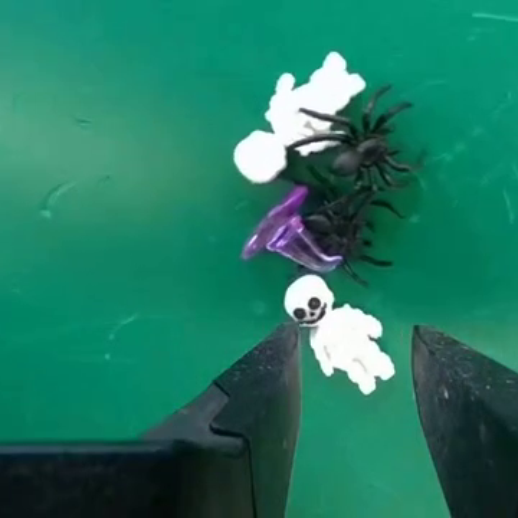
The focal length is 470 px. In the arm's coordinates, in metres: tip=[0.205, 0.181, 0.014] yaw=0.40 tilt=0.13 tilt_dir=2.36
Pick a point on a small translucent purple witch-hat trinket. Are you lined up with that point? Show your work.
Small translucent purple witch-hat trinket: at (279, 239)
Spot straight below the gripper: (355, 322)
Error right in the image ≈ -0.020 m
Error up in the image ≈ 0.022 m
Image right, in the arm's axes = (cos(yaw), sin(yaw)) = (cos(0.40), sin(0.40)) = (0.921, 0.389)
Image up, in the arm's axes = (-sin(yaw), cos(yaw)) = (-0.389, 0.921)
Move = error right * image right + error up * image up = -0.020 * (0.921, 0.389) + 0.022 * (-0.389, 0.921) = (-0.027, 0.012) m
New position = tip + move = (0.205, 0.181) + (-0.027, 0.012) = (0.178, 0.193) m
Length of the move = sqrt((-0.027)^2 + 0.012^2) = 0.030 m
Lined up (within 0.02 m)? 0.030 >= 0.02, so no
